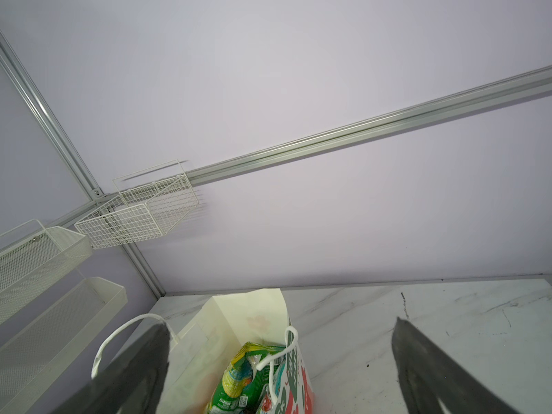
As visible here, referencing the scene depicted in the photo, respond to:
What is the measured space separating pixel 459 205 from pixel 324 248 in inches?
12.38

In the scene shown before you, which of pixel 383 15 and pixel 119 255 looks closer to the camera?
pixel 383 15

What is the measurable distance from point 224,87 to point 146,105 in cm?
22.3

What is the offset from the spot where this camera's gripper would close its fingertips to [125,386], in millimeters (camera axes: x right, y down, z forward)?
(-44, 2, -25)

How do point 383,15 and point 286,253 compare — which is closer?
point 383,15

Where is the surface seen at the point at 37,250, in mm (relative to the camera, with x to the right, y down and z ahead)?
(-619, 105, 608)

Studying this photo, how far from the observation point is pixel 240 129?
537 millimetres

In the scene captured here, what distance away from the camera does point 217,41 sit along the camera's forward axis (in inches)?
18.22

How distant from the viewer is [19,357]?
0.557 meters

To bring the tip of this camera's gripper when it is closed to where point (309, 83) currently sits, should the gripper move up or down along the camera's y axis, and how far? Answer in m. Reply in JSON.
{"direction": "up", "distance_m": 0.277}

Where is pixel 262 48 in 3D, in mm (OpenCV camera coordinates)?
(-27, -292, 447)

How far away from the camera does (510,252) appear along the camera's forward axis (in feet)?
1.673

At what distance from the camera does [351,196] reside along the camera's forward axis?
0.545 meters

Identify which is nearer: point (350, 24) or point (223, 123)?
point (350, 24)

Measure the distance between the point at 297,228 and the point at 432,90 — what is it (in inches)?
15.73

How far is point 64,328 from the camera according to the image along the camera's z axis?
63.8 cm

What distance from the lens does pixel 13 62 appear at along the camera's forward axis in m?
0.606

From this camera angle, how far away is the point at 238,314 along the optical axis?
14.52 inches

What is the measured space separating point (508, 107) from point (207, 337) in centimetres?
61.5

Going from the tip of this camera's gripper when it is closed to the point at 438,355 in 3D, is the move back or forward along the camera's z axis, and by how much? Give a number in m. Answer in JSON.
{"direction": "back", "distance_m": 0.024}

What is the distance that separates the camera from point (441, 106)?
39.7cm

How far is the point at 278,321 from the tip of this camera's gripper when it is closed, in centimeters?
28.9

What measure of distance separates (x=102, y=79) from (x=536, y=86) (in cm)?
87.6

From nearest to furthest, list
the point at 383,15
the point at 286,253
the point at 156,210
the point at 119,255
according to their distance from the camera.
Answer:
the point at 383,15 → the point at 286,253 → the point at 156,210 → the point at 119,255

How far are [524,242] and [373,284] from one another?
324 mm

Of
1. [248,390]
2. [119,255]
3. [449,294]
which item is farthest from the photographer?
[119,255]

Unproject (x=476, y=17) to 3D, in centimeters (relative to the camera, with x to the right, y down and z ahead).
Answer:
(31.0, -27.4, 34.8)
